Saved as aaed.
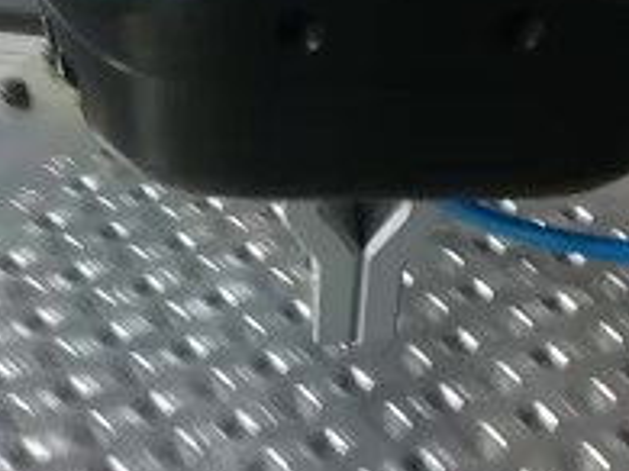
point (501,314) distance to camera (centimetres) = 23.7
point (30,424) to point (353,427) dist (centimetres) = 7.0
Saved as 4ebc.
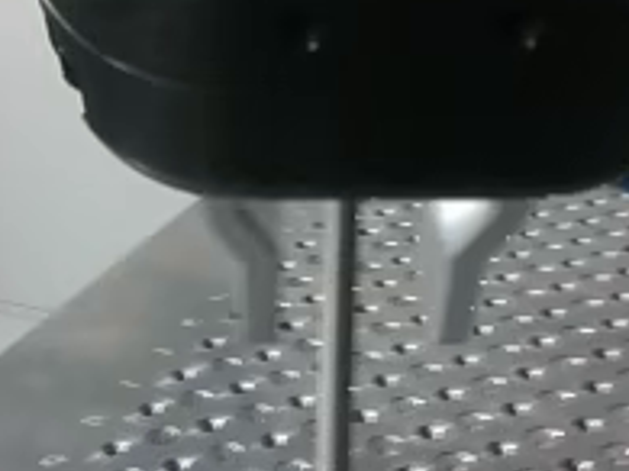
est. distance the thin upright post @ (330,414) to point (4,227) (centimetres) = 146.9
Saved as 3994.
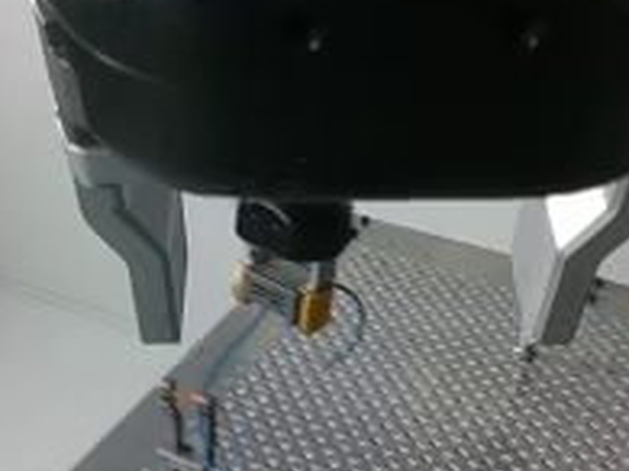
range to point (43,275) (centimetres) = 201.2
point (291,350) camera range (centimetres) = 83.4
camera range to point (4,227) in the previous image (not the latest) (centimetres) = 159.7
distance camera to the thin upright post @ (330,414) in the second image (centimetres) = 22.1
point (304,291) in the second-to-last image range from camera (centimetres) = 35.2
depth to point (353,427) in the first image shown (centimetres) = 20.6
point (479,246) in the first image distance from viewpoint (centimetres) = 26.0
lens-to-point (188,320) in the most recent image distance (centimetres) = 189.6
